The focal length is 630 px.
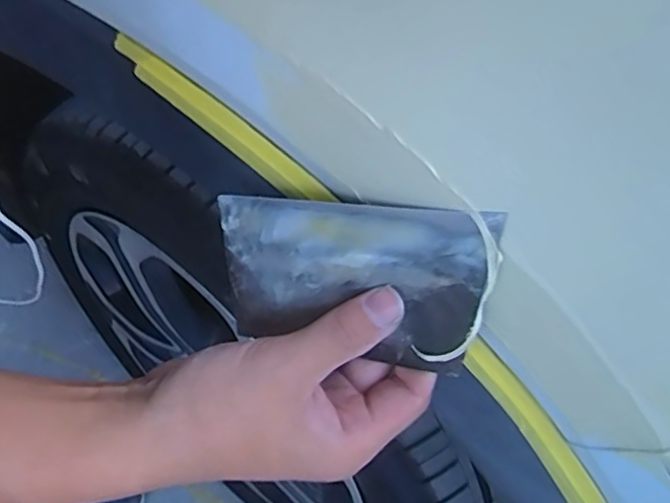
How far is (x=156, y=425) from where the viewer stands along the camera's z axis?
0.25 m

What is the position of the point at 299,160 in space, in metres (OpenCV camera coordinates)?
(-0.016, -0.042, 0.291)

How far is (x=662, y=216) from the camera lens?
0.22 metres

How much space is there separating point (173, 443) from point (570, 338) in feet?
0.54

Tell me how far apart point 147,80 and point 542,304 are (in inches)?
8.88

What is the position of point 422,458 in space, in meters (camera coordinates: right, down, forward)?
(0.065, 0.153, 0.460)

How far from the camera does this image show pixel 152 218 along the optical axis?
0.50 metres

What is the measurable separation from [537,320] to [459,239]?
0.155 feet

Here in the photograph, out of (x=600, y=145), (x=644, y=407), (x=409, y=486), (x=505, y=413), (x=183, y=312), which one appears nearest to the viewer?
(x=600, y=145)

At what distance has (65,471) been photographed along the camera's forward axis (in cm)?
24.6

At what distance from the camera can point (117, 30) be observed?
0.33 metres

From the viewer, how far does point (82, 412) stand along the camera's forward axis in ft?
0.84

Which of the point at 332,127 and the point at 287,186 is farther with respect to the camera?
the point at 287,186

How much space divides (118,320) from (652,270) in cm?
68.9

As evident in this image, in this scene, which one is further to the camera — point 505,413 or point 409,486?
point 409,486

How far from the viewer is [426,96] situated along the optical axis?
24.0cm

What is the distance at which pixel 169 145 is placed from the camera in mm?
353

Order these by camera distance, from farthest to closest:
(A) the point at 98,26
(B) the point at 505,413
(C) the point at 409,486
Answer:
(C) the point at 409,486, (A) the point at 98,26, (B) the point at 505,413

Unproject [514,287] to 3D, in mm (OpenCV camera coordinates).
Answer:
(72, 15, 252)

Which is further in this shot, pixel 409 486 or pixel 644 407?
pixel 409 486

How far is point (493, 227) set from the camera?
0.793 ft

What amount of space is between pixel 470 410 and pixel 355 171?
0.14 meters

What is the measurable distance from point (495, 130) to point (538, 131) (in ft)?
0.05
